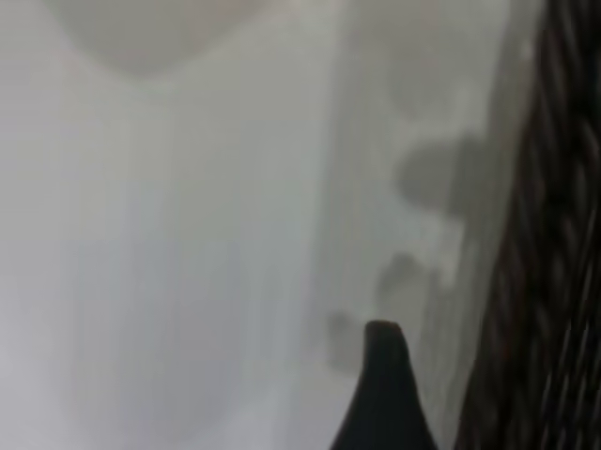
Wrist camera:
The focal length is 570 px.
In camera coordinates, pixel x=53, y=431 has a depth of 28.1 cm.
Taking depth into account, pixel x=296, y=183 and pixel x=396, y=432 are 15.3 cm apart.
When pixel x=17, y=47 and pixel x=396, y=432 are compared by camera distance, the farther is pixel x=17, y=47.
Pixel x=297, y=97 is at a depth of 22.5 cm.
Pixel x=11, y=410 has a depth from the camera of 28.4 cm.
Of pixel x=296, y=183 and pixel x=62, y=422, the shallower in depth is pixel x=296, y=183.
The segment joining pixel x=11, y=410 and pixel x=297, y=97 has a length of 20.8 cm.
